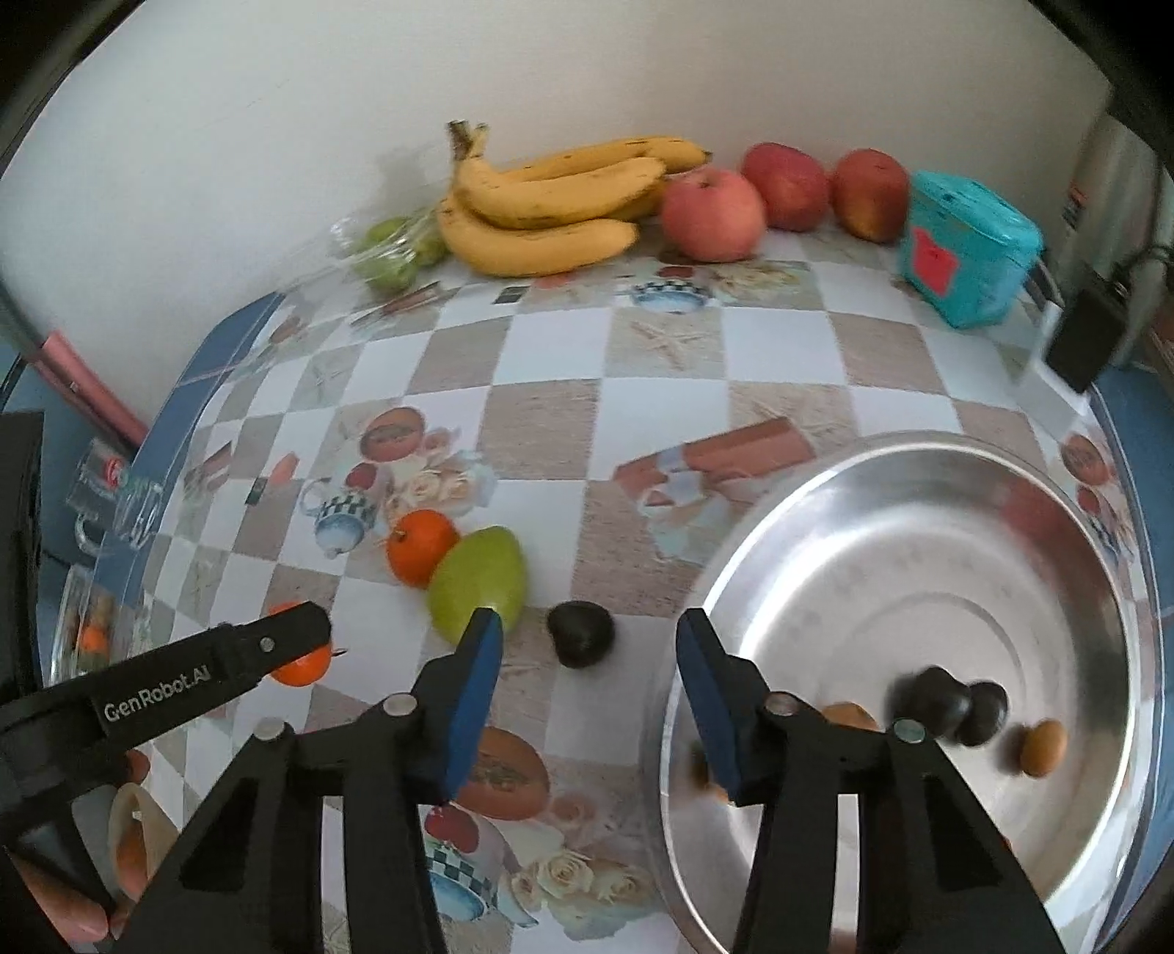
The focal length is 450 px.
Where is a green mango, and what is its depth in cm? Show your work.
Location: (483, 571)
Opposite edges: (427, 595), (526, 573)
Size in pixels = sqrt((526 - 427)**2 + (595 - 573)**2) = 101 px
Real size ~ 4.1 cm
Distance from the camera = focal length * real size / size in pixels = 450 * 4.1 / 101 = 18.3 cm
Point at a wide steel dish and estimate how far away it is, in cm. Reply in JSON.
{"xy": [902, 555], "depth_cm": 15.7}
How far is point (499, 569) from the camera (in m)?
0.170
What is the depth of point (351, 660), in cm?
19.7
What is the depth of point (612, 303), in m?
0.264
